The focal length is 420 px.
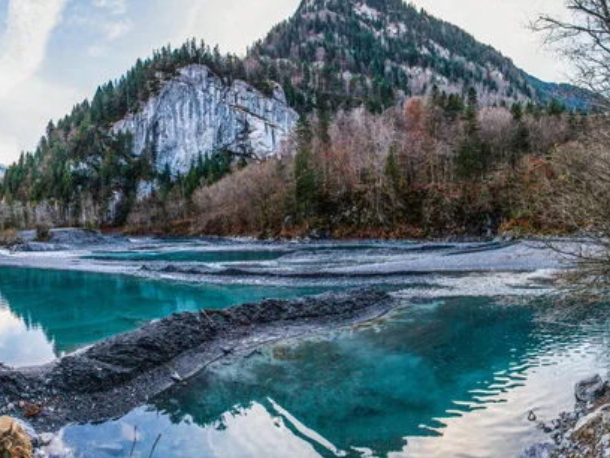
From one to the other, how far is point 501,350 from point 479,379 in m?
2.62

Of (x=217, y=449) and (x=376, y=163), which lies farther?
(x=376, y=163)

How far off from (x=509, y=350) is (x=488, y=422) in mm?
5133

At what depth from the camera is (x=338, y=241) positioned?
56.6 meters

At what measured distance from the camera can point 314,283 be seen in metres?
26.9

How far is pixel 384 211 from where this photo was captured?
58356mm

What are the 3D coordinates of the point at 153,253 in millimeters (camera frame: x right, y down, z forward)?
(-19348, 3102, 54270)

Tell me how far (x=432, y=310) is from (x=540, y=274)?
10759 millimetres

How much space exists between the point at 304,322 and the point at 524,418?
9634 millimetres

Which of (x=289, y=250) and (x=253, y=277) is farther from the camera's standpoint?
(x=289, y=250)

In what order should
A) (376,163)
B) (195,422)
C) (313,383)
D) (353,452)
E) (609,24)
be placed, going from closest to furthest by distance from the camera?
1. (609,24)
2. (353,452)
3. (195,422)
4. (313,383)
5. (376,163)

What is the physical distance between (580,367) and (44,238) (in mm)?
84020

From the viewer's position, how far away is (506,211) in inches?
1948

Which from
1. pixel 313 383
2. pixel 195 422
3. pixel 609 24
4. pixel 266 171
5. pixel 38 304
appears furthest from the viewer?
pixel 266 171

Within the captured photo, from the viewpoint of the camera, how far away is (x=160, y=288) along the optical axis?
28.6 meters

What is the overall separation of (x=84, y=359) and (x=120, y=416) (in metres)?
2.92

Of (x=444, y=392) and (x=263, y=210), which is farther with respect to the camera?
(x=263, y=210)

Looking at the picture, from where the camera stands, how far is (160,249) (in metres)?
61.5

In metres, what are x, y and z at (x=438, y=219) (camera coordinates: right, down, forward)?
(17.26, -1.29, 54.49)

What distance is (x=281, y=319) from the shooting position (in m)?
17.3

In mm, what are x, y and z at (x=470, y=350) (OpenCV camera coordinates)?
(5173, 3803, 13301)

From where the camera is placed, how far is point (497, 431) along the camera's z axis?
818 centimetres

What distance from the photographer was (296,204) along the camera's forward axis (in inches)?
2542
